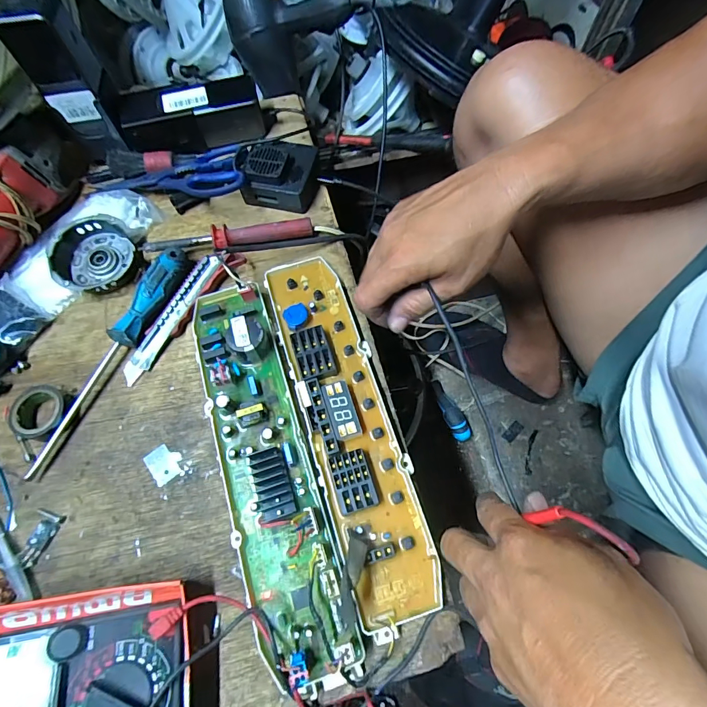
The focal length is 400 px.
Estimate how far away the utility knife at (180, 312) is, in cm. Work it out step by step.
Edge pixels: (220, 257), (125, 378)
Physical span parallel to the image plane ≈ 15.7 cm
Span in the image = sqrt((220 - 125)^2 + (378 - 257)^2) = 154 px
Distance = focal length * physical span / span in the image = 400 * 15.7 / 154 = 40.8 cm
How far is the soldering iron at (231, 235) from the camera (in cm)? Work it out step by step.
Edge pixels: (142, 245), (341, 231)
Physical span parallel to the image plane ≈ 21.6 cm
Span in the image = sqrt((341 - 142)^2 + (245 - 231)^2) = 199 px
Distance = focal length * physical span / span in the image = 400 * 21.6 / 199 = 43.4 cm
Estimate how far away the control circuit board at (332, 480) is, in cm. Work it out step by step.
Edge pixels: (246, 285), (363, 683)
Physical span parallel to the image plane ≈ 35.6 cm
Span in the image = sqrt((363 - 246)^2 + (683 - 285)^2) = 415 px
Distance = focal length * physical span / span in the image = 400 * 35.6 / 415 = 34.3 cm
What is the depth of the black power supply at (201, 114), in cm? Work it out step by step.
Edge pixels: (121, 129), (260, 108)
Physical span parallel to the image plane ≈ 16.9 cm
Span in the image = sqrt((260 - 121)^2 + (129 - 108)^2) = 141 px
Distance = focal length * physical span / span in the image = 400 * 16.9 / 141 = 47.9 cm
